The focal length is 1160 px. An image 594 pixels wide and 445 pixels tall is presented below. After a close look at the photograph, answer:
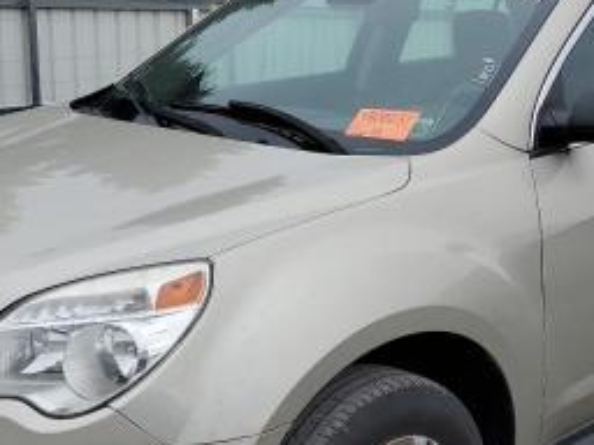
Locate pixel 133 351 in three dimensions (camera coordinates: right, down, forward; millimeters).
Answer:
(-306, 243, 2189)

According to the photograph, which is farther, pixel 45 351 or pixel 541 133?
pixel 541 133

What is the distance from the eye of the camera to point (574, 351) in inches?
118

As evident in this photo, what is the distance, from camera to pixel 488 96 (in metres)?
2.96

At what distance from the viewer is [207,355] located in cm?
220

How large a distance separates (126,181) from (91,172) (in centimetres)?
15

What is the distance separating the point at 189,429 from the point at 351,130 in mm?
1064

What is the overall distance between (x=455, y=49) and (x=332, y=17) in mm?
577

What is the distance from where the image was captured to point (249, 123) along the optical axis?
309cm

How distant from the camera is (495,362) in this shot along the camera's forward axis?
109 inches

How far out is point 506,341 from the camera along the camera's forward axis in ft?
9.08

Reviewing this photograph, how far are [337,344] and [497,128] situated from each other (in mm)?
838

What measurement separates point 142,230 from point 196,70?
1334mm

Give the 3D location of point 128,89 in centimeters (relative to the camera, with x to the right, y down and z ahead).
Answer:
(-52, -41, 367)

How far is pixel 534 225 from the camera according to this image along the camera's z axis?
2.86 metres

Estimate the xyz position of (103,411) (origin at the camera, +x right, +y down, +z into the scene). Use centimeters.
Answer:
(-35, 35, 213)

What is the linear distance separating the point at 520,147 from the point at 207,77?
3.53ft

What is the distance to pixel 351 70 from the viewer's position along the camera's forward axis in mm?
3298

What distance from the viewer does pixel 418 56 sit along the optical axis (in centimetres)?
325
